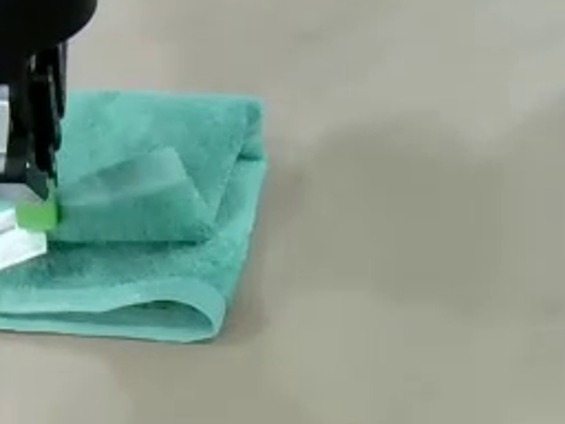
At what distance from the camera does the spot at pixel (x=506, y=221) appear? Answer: 46.8 cm
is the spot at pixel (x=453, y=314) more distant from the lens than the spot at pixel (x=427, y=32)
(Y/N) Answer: N
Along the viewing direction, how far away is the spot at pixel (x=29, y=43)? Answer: 30.4 cm
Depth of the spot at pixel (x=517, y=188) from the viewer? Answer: 48.7 cm
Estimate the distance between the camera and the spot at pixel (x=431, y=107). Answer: 54.4 cm
